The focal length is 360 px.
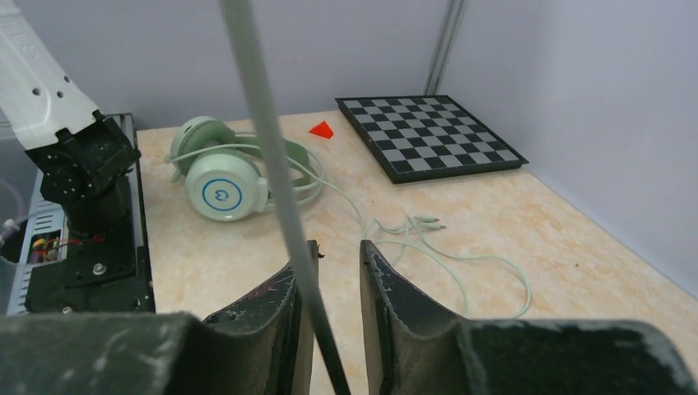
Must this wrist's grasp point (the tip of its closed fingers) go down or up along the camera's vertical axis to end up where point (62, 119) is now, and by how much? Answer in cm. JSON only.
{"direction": "up", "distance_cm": 10.0}

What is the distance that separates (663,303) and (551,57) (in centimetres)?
46.8

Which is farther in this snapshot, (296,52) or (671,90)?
(296,52)

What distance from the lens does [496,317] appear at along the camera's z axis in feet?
1.489

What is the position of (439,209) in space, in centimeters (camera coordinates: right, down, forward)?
(15.2, 1.6, 60.4)

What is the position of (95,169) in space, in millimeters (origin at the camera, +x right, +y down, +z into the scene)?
(-270, -33, 374)

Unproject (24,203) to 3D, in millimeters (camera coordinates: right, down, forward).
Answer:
(-445, 5, 481)

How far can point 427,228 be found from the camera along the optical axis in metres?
0.564

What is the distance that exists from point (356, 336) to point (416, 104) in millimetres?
621

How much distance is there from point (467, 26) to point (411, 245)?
0.614 meters

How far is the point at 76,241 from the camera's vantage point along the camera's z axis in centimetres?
43.5

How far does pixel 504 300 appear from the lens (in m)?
0.476

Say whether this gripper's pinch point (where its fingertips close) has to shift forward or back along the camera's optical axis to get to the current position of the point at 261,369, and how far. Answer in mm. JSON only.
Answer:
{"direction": "back", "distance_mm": 97}

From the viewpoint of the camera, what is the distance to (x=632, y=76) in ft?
1.886

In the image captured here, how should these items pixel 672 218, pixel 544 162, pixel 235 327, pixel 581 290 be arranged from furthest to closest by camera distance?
pixel 544 162, pixel 672 218, pixel 581 290, pixel 235 327

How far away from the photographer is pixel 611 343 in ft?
0.110

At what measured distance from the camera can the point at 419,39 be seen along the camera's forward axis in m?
0.868

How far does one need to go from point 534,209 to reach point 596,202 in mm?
125

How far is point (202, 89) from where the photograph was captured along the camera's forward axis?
0.716 m

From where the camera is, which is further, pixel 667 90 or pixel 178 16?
pixel 178 16

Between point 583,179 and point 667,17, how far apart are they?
276 mm

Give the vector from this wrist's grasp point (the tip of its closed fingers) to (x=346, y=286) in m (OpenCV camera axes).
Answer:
(0.001, 0.091, 0.309)

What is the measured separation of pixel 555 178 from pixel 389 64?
0.460 m

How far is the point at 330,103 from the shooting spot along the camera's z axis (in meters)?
0.870

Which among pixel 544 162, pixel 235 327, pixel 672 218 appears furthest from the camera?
pixel 544 162

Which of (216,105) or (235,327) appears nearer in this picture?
(235,327)

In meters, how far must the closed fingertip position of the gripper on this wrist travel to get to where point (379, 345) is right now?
0.077
